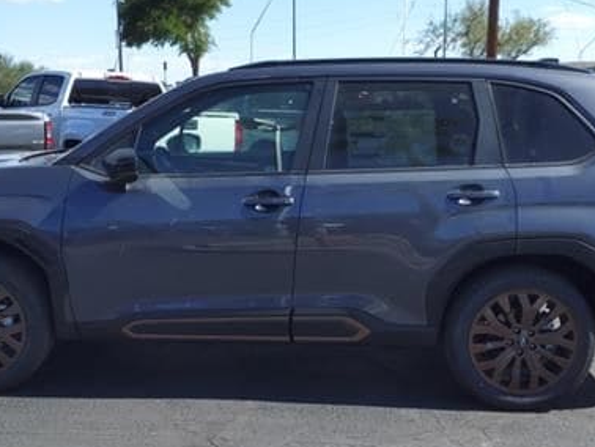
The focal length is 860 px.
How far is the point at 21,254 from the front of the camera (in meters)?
4.91

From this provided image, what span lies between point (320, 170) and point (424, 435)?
4.93ft

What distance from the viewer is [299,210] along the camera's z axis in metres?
4.66

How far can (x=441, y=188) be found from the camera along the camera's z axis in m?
4.68

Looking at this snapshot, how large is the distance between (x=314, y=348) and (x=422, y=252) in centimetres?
153

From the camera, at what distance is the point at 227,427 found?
4571 millimetres

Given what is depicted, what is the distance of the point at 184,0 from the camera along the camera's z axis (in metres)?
45.2

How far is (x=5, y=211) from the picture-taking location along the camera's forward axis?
4751 millimetres

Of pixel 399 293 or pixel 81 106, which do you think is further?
pixel 81 106

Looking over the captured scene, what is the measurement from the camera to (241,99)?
487 centimetres

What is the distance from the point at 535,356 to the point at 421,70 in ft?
5.62

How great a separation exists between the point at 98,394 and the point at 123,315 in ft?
1.92

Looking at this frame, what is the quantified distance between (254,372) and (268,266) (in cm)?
101

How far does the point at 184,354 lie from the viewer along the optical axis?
227 inches

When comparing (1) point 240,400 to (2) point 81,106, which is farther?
(2) point 81,106

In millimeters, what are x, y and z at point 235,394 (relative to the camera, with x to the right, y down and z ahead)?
(-364, 998, 5055)

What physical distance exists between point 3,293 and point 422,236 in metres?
2.35

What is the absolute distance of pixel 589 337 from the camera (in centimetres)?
476

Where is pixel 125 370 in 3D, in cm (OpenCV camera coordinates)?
(-109, 93, 546)

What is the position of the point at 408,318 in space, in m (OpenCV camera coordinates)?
(0.61, 0.52, 4.76)
